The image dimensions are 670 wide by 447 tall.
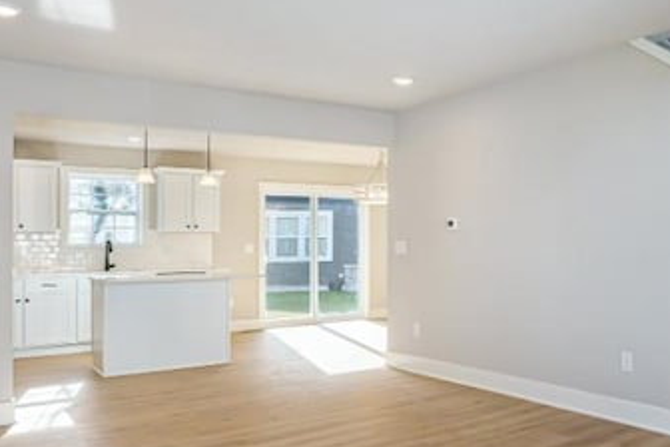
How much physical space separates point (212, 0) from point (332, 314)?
6.83 metres

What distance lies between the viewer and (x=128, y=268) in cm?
830

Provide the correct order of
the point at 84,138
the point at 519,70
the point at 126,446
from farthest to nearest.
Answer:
the point at 84,138 > the point at 519,70 > the point at 126,446

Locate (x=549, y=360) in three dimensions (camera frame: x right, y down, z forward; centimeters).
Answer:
(161, 102, 457)

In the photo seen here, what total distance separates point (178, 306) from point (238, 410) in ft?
6.51

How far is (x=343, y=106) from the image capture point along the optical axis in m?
6.00

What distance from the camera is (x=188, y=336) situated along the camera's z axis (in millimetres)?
6463

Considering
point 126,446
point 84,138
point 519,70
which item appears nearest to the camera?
point 126,446

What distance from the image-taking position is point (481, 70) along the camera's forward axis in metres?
4.75

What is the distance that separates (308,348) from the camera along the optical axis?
7403 millimetres

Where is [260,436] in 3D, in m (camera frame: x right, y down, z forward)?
(-0.46, 1.35, 4.05)

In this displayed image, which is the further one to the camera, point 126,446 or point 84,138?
point 84,138

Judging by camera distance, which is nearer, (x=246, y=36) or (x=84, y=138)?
(x=246, y=36)

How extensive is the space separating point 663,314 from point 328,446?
2255mm

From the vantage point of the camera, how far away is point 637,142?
4011mm

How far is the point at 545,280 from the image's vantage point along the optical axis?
461cm

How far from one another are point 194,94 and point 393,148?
1948mm

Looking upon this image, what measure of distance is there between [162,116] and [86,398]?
2.28m

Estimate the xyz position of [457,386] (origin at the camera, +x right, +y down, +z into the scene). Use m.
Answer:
(1.05, 1.39, 5.28)

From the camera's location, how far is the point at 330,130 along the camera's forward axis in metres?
5.94

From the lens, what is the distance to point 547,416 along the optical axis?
14.0 feet

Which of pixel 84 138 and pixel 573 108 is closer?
pixel 573 108

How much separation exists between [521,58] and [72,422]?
13.0 feet
